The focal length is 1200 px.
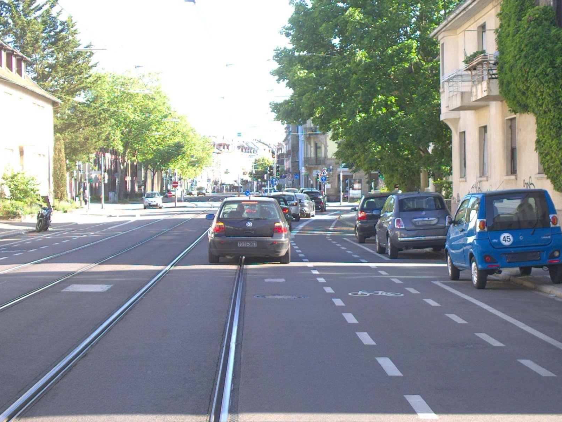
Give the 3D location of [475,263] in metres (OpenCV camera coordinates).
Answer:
(3.17, 0.85, 19.64)

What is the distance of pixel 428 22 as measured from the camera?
43.7m

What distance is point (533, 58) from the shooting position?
26517 millimetres

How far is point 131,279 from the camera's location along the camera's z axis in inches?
804

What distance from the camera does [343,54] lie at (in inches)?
1857

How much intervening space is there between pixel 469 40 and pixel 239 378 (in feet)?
103

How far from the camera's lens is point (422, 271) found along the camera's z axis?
75.7 feet

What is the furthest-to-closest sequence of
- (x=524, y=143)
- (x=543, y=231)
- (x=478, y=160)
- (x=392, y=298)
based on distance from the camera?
1. (x=478, y=160)
2. (x=524, y=143)
3. (x=543, y=231)
4. (x=392, y=298)

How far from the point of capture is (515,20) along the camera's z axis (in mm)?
29885

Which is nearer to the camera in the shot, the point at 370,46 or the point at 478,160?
the point at 478,160

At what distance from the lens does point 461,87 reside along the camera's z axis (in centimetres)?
4022

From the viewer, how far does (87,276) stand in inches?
849

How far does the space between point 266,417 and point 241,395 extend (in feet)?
2.96

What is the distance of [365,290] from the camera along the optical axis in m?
18.4

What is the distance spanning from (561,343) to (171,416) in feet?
18.4

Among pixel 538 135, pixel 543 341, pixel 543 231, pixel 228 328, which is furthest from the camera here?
pixel 538 135

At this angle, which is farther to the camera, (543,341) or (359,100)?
(359,100)

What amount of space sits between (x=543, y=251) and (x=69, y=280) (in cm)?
786

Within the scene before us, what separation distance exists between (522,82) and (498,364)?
1785 cm

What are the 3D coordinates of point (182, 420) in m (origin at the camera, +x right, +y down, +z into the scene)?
(-0.66, 1.39, 8.05)

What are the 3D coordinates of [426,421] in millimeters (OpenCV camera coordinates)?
(968, 1390, 8041)

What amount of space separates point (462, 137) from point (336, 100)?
208 inches

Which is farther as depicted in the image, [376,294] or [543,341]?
[376,294]
